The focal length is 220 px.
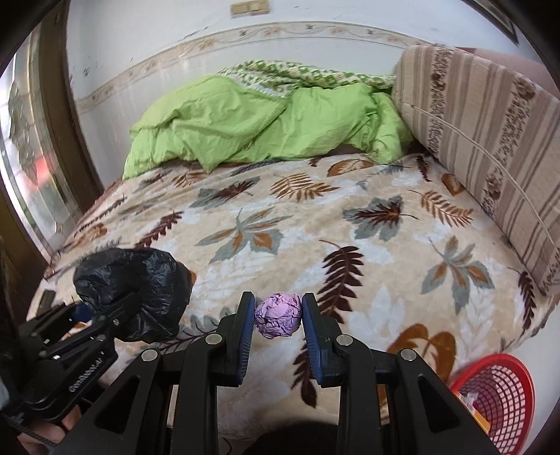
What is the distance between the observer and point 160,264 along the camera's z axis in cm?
17.4

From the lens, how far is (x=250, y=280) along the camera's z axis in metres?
0.298

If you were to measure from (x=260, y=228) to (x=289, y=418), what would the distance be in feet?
1.011

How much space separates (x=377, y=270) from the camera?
27.8 cm

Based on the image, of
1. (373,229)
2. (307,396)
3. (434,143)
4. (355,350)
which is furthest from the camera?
(434,143)

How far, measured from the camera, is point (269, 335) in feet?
0.377

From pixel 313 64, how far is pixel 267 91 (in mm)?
385

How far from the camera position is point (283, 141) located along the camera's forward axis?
0.636 m

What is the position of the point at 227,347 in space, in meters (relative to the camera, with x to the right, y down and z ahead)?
(-0.018, 0.038, 0.070)

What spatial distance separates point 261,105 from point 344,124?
0.900ft

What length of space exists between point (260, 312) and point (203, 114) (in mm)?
678

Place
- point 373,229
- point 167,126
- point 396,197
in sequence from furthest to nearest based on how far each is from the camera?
1. point 167,126
2. point 396,197
3. point 373,229

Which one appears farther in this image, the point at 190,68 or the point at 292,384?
the point at 190,68

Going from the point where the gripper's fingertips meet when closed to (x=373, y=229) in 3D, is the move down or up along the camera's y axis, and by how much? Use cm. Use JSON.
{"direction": "up", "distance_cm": 5.7}

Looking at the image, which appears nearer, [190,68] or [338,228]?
[338,228]

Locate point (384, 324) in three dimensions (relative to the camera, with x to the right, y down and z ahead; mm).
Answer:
(125, 97, 214)

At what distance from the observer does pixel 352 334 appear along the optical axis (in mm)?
214

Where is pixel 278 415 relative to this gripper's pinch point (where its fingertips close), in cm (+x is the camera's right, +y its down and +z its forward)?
(0.1, 14.0, 3.6)

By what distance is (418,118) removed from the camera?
1.573ft

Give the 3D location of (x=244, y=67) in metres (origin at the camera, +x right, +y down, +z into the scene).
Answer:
(-0.135, -0.730, 0.677)

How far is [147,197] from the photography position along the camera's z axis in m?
0.559

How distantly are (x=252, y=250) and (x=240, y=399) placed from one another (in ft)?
0.743

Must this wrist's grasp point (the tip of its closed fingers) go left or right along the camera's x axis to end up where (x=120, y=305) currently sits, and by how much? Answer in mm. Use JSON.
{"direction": "left", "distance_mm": 129}

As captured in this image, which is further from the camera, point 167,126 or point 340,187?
point 167,126

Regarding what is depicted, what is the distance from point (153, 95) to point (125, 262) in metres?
1.079

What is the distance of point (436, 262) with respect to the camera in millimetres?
265

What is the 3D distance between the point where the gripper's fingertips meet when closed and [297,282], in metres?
0.159
